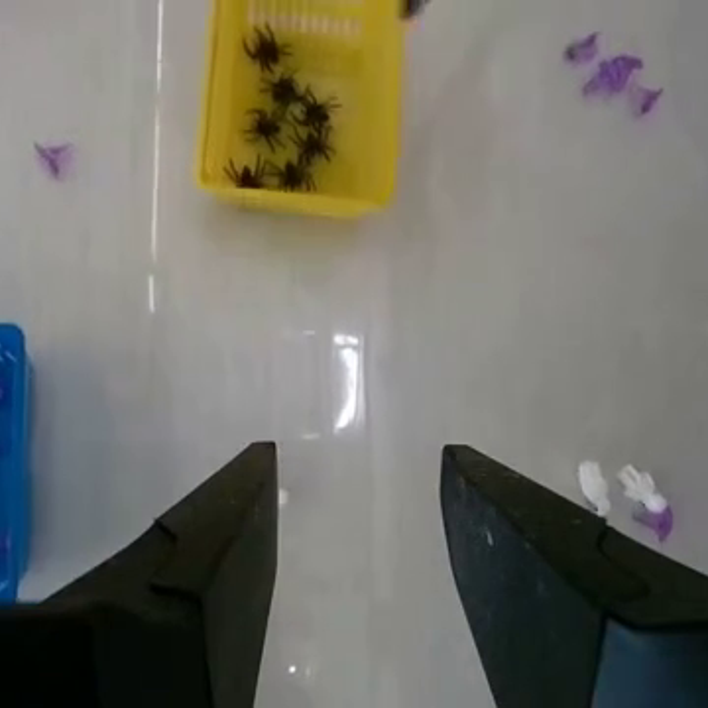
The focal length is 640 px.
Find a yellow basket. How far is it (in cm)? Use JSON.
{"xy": [341, 36], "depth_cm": 42.0}
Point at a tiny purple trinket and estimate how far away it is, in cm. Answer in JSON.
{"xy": [581, 52], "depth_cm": 44.9}
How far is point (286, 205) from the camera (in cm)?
38.0
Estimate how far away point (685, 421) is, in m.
0.422
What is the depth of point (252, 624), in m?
0.082
